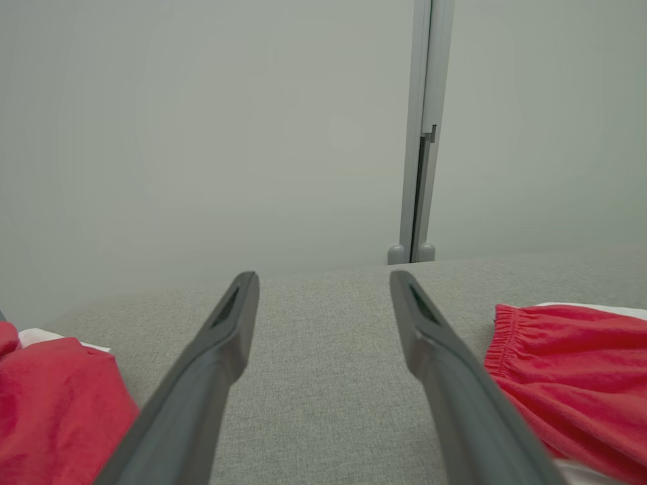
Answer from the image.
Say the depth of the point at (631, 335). 23.3 centimeters.
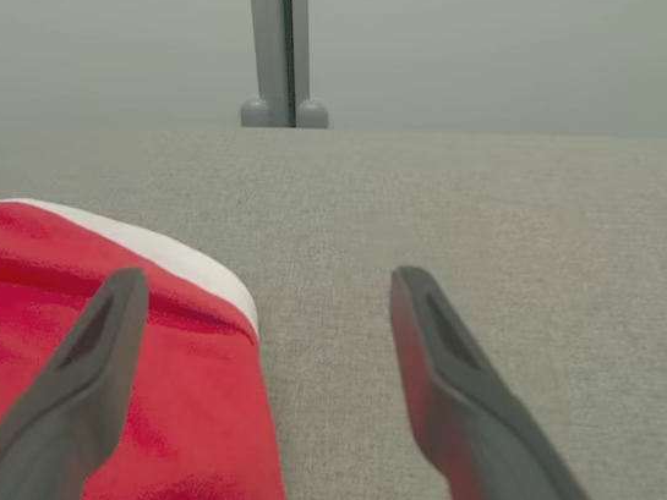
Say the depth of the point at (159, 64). 73.3 centimeters.
